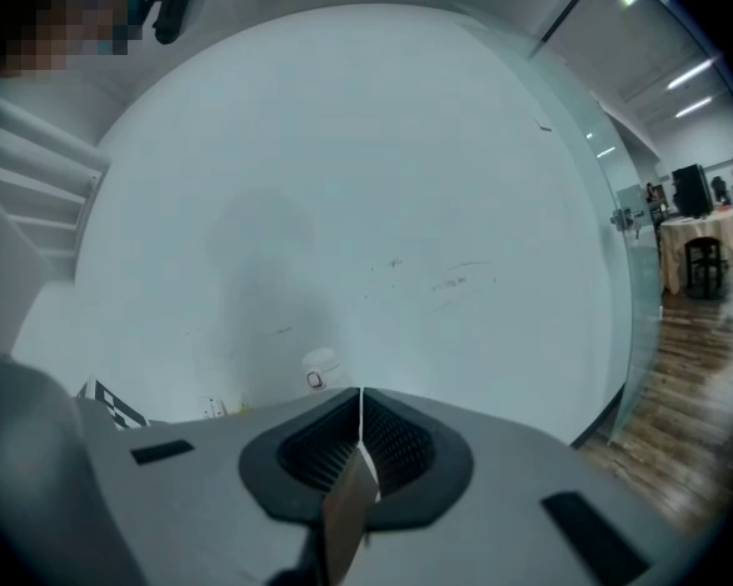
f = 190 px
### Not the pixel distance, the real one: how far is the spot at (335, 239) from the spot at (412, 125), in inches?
14.0

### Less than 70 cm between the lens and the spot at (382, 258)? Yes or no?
Yes.

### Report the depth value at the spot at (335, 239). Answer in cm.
37.6

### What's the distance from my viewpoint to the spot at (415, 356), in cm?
38.6

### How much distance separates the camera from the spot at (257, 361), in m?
0.372

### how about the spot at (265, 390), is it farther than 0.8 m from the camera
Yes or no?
No.

